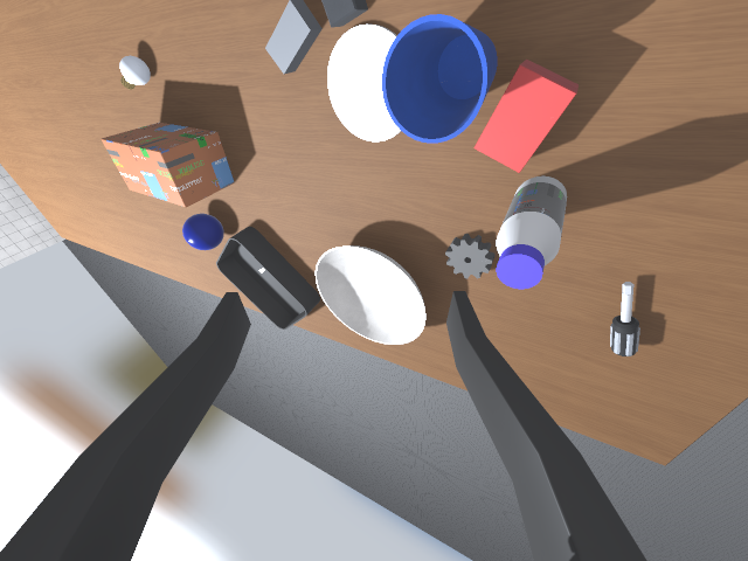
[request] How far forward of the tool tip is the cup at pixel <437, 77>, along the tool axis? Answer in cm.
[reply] 24.9cm
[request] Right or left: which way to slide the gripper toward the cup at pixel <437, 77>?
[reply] Right
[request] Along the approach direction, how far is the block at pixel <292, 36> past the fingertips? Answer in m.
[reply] 0.305m
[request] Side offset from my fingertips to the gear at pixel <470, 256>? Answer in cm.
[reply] 12.0cm to the right
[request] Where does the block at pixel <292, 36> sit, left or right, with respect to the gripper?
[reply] Left
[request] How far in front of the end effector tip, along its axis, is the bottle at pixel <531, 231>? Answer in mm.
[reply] 116mm
